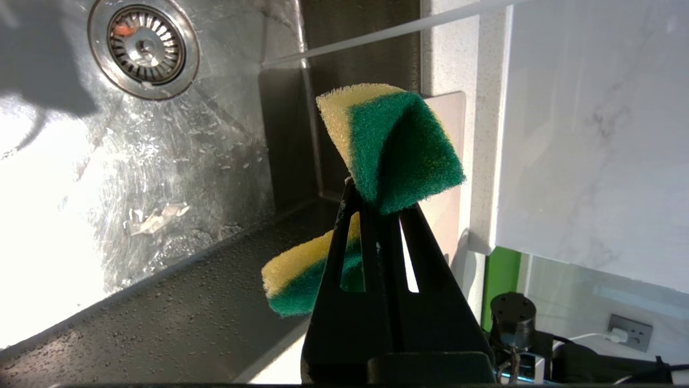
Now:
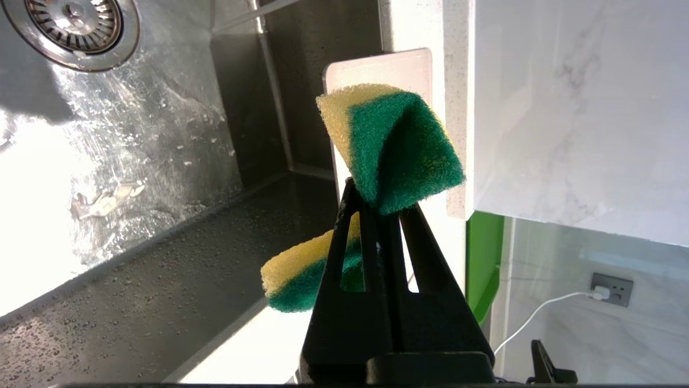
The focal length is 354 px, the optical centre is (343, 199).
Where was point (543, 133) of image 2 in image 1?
[569, 177]
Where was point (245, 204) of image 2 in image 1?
[279, 228]
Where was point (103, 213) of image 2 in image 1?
[151, 231]
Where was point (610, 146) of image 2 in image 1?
[636, 194]
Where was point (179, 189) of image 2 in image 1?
[219, 211]
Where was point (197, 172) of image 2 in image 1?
[237, 195]
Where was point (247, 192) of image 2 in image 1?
[280, 216]
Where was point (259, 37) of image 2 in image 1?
[302, 71]
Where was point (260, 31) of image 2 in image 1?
[304, 66]
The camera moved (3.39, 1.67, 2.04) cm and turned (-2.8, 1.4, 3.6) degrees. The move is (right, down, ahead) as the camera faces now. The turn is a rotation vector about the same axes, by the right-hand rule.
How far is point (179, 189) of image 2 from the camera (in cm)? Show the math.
Same point in image 1: (219, 211)
Lens distortion: small
Corrected for the turn = (219, 211) rotated by (2.8, -1.4, -3.6) degrees = (210, 202)
Disparity in x = 210 - 179 = 31 px
Pixels from centre = 210 - 343 = -133 px
Depth = (focal length * move right - pixels from centre * move ahead) / disparity = (354 * 3.39 - (-133) * 2.04) / 31 = (1200.06 - (-271.32)) / 31 = 1471.38 / 31 = 47.5 cm
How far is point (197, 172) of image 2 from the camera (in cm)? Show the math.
Same point in image 1: (237, 195)
Lens distortion: small
Corrected for the turn = (237, 195) rotated by (2.8, -1.4, -3.6) degrees = (227, 185)
Disparity in x = 227 - 197 = 30 px
Pixels from centre = 227 - 343 = -116 px
Depth = (focal length * move right - pixels from centre * move ahead) / disparity = (354 * 3.39 - (-116) * 2.04) / 30 = (1200.06 - (-236.64)) / 30 = 1436.7 / 30 = 47.9 cm
